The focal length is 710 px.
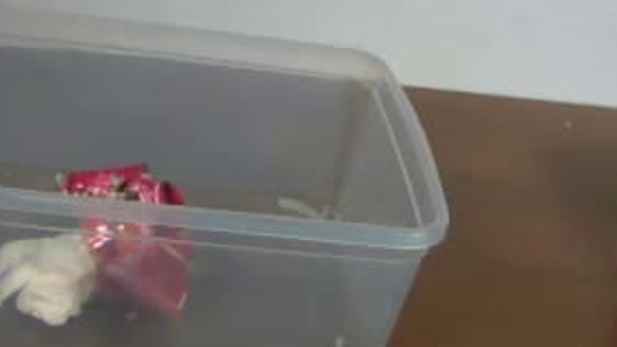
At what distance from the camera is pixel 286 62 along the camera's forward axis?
41.4 cm

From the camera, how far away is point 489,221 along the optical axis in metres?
0.476

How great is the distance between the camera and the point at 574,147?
599 mm

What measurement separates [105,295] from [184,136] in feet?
0.558

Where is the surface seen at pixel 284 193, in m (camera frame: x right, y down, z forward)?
(-0.016, 0.012, 0.458)

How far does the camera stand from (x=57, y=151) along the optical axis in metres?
0.433

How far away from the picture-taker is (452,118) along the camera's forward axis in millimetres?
607

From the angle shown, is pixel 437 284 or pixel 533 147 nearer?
pixel 437 284

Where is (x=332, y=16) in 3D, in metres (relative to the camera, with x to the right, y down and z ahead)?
(0.020, -0.136, 0.614)

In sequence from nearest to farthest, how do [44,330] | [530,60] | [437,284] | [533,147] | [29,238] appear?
[29,238], [44,330], [437,284], [533,147], [530,60]

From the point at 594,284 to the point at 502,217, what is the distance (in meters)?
0.074

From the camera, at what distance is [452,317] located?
38.6cm

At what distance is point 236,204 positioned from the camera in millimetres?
441

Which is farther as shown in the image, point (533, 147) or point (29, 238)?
point (533, 147)

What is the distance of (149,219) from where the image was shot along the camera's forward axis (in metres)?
0.255

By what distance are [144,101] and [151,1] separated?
199mm

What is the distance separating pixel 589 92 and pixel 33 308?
56.3 centimetres

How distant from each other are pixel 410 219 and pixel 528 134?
330 millimetres

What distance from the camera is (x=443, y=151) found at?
1.813 ft

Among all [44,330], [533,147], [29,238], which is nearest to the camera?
[29,238]

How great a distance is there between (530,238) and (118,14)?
37.4 centimetres

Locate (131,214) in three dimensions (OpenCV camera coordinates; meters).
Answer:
(-0.064, 0.015, 0.254)

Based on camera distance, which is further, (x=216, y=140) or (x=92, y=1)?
(x=92, y=1)
